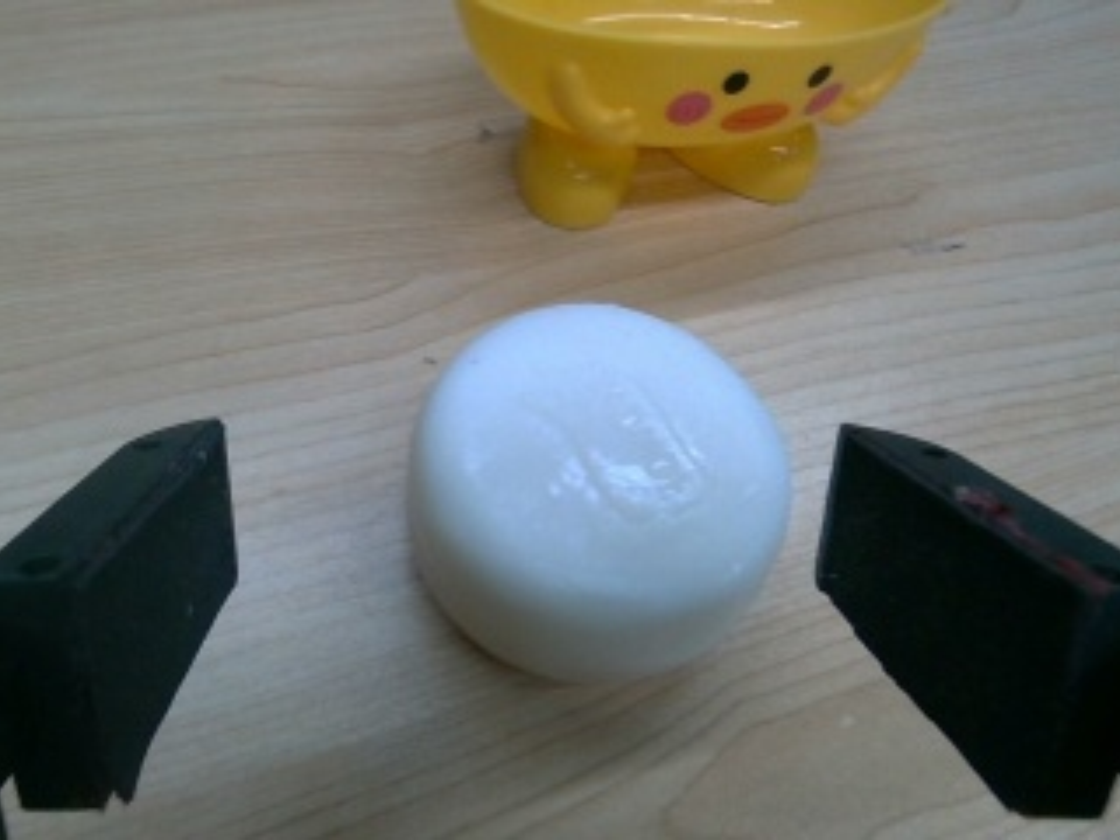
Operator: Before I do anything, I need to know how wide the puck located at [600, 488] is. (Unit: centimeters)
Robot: 6.1 centimeters.
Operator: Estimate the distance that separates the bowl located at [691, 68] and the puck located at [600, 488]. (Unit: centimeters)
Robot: 10.0 centimeters.
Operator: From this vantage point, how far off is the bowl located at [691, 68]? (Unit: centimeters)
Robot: 16.1 centimeters.
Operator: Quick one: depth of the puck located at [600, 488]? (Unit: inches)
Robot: 4.6 inches.
